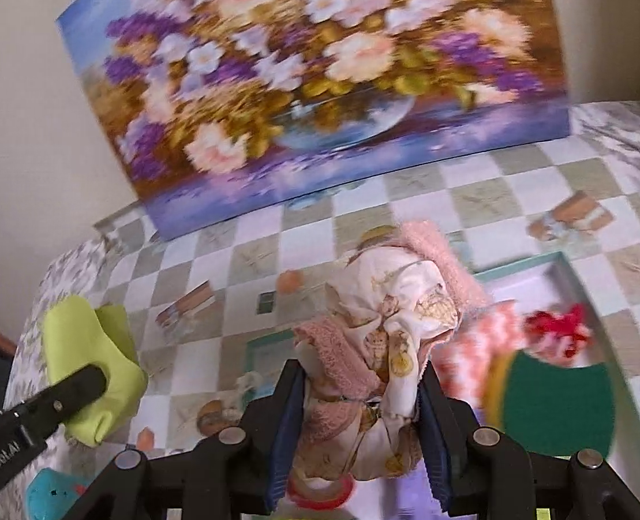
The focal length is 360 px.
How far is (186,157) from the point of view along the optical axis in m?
0.429

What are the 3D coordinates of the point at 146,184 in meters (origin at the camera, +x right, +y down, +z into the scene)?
(-0.248, -0.108, 0.456)

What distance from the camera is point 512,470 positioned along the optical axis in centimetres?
5.6

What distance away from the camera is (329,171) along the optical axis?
1.397 ft

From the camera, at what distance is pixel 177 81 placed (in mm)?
368

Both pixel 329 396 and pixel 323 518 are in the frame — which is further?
pixel 323 518

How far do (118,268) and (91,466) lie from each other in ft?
1.068

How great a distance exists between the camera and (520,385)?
0.579 feet

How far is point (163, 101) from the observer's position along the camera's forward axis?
384mm

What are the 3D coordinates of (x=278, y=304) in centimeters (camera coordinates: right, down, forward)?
(-4.3, 4.6, 36.4)

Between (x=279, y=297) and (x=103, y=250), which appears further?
(x=103, y=250)

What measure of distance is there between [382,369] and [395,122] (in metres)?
0.344

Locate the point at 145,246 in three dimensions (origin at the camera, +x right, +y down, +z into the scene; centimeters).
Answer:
(-28.8, -2.4, 53.6)

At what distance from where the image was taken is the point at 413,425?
0.313 feet

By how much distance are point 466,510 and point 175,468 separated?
6.7cm

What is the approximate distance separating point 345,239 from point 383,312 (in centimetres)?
27.8

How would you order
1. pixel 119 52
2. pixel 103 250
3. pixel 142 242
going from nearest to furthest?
pixel 119 52 → pixel 142 242 → pixel 103 250

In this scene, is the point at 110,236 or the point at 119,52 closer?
the point at 119,52

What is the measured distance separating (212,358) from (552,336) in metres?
0.322

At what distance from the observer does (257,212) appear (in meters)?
0.467

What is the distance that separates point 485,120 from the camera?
361 mm

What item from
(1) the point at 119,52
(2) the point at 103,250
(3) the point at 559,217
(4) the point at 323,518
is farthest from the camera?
(2) the point at 103,250

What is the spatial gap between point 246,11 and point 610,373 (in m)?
0.484
